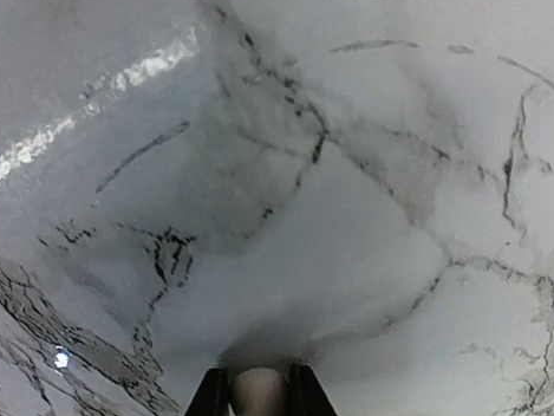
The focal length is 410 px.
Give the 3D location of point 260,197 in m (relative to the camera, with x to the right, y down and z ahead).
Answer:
(-0.003, -0.002, 0.072)

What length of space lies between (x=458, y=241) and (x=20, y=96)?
0.292 feet

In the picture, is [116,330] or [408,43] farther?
[116,330]

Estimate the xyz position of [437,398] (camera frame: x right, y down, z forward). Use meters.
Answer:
(0.049, 0.058, 0.109)

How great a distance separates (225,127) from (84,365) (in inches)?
3.06

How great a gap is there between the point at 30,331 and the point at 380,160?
0.095 metres

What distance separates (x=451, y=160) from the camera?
0.069m

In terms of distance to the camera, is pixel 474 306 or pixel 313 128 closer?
pixel 313 128

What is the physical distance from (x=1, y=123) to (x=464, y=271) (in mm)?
99

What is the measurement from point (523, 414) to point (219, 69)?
0.158 meters

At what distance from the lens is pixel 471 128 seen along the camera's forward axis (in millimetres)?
66

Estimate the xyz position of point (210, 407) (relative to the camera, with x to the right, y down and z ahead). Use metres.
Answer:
(-0.013, 0.041, 0.076)

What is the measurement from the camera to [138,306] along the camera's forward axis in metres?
0.085

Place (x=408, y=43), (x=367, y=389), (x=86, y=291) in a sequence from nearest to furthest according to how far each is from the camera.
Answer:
1. (x=408, y=43)
2. (x=86, y=291)
3. (x=367, y=389)

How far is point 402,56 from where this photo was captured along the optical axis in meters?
0.060

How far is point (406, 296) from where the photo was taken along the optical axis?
0.085 metres

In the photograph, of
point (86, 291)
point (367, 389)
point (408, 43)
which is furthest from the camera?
point (367, 389)

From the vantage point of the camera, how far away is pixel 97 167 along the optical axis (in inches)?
2.66

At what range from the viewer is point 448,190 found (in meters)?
0.073

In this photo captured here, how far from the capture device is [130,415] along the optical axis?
109 mm

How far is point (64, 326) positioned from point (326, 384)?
2.70 inches

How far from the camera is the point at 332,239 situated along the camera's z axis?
0.077 m

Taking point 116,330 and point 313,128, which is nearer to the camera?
point 313,128
